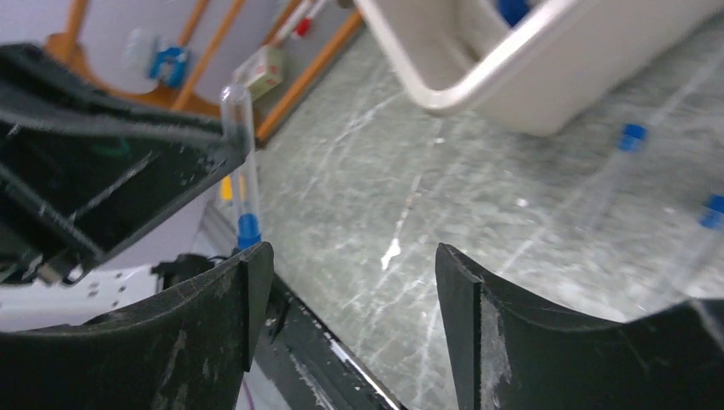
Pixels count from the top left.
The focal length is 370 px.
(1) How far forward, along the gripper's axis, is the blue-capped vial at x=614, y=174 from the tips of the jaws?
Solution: 10.6 cm.
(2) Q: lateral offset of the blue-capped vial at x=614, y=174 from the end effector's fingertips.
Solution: Right 18.3 cm.
